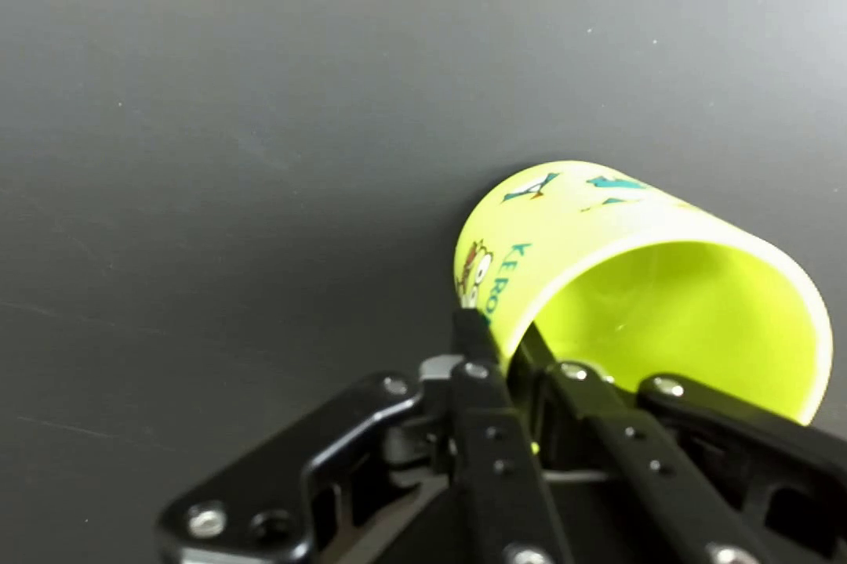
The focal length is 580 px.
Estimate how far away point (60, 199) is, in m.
0.230
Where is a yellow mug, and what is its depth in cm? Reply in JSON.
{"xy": [656, 291], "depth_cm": 21.2}
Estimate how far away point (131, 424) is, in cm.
26.9
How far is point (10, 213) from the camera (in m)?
0.232
